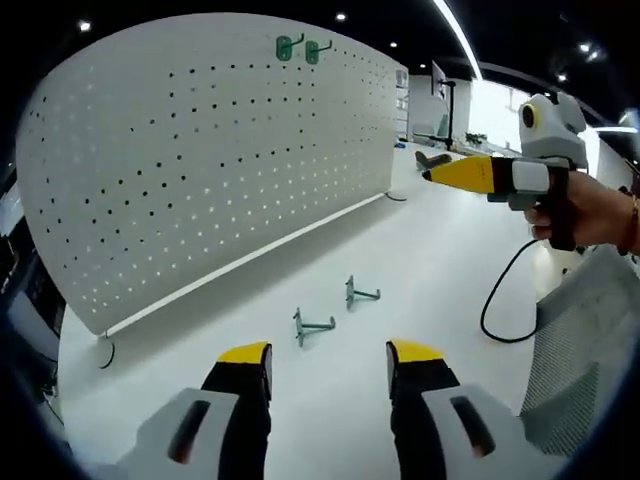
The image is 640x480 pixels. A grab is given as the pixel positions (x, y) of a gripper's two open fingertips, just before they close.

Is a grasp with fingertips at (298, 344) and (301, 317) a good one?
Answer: No

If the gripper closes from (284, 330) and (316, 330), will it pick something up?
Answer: Yes

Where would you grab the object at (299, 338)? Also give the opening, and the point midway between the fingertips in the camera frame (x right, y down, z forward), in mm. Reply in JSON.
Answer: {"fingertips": [[286, 330], [312, 327]], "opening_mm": 29, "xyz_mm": [-28, 90, 212]}

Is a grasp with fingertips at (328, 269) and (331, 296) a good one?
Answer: No

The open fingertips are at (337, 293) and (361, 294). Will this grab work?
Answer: Yes

